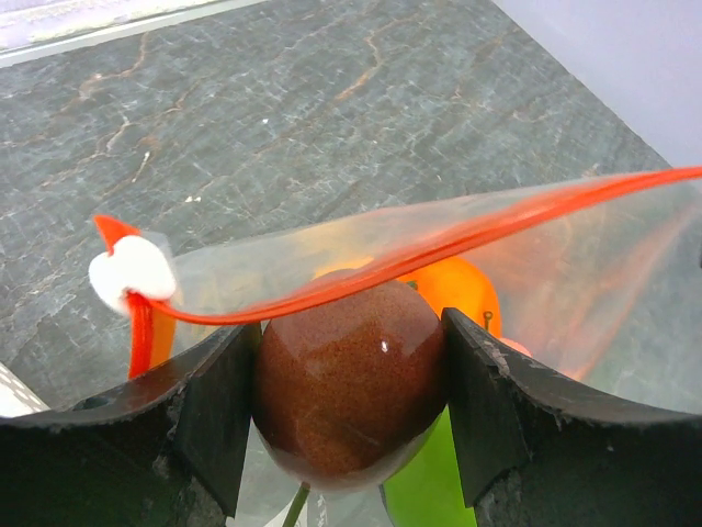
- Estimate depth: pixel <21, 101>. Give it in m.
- Looks like 0.37 m.
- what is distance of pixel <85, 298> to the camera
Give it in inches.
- Looks like 12 in.
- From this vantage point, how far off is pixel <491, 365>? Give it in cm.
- Close to 9 cm.
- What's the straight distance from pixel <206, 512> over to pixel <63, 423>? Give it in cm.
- I'd say 6 cm.
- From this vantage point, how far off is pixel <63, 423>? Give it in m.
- Somewhere near 0.05 m.
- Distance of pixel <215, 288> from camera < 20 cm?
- No
